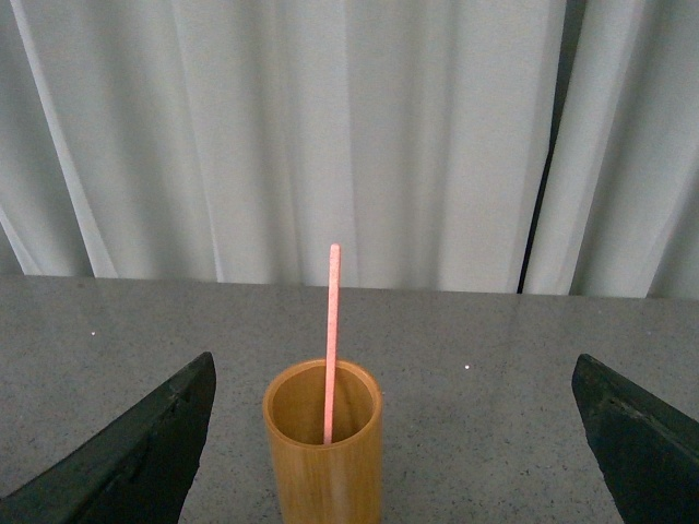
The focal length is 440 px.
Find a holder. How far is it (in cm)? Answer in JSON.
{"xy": [324, 459], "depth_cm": 26.2}
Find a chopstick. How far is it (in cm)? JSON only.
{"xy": [331, 338], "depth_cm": 31.4}
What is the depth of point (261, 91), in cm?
54.7
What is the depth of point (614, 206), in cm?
58.8
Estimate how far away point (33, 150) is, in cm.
61.2
